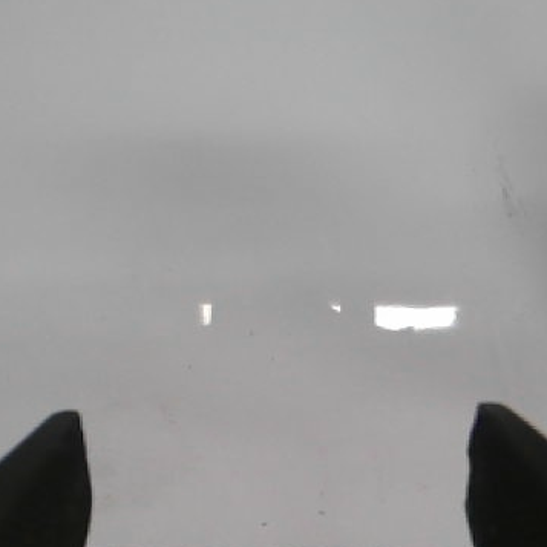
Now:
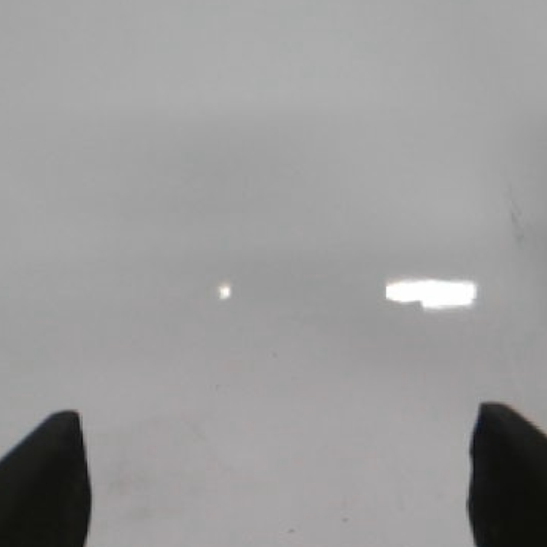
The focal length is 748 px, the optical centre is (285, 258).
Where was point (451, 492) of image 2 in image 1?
[435, 484]
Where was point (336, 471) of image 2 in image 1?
[314, 460]
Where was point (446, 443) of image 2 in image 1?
[431, 431]
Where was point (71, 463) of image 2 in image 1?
on the gripper
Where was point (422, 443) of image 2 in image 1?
[405, 431]
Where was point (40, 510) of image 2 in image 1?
on the gripper
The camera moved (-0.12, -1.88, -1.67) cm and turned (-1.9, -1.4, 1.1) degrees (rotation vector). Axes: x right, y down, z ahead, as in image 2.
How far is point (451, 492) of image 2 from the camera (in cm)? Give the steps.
Same point in image 1: (435, 484)
Lens distortion: small
Corrected for the turn = (435, 484) rotated by (1.9, 1.4, -1.1) degrees = (457, 455)
Parallax in y = 455 - 492 = -37 px
Pixels from centre = 455 - 258 = 197 px
Depth = (focal length * move down - pixels from centre * move ahead) / parallax = (748 * (-1.88) - 197 * (-1.67)) / (-37) = (-1406.24 - (-328.99)) / (-37) = -1077.25 / (-37) = 29.1 cm
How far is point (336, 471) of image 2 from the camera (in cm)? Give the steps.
Same point in image 1: (314, 460)
Lens distortion: small
Corrected for the turn = (314, 460) rotated by (1.9, 1.4, -1.1) degrees = (336, 433)
Parallax in y = 433 - 471 = -38 px
Pixels from centre = 433 - 258 = 175 px
Depth = (focal length * move down - pixels from centre * move ahead) / parallax = (748 * (-1.88) - 175 * (-1.67)) / (-38) = (-1406.24 - (-292.25)) / (-38) = -1113.99 / (-38) = 29.3 cm
